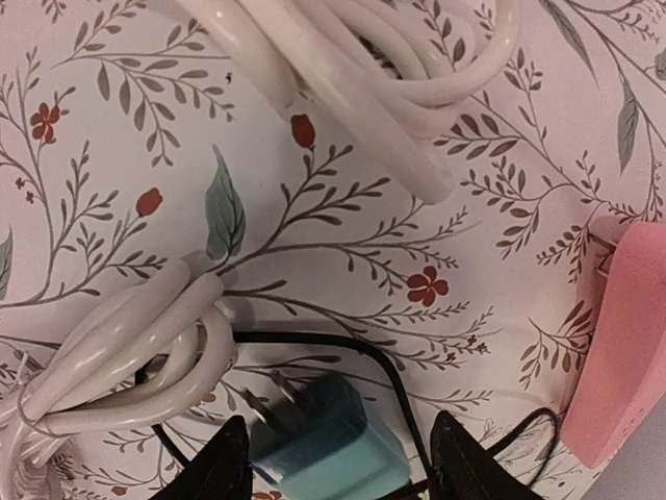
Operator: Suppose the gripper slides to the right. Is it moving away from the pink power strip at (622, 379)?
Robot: nope
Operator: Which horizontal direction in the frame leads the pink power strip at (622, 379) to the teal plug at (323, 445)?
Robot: left
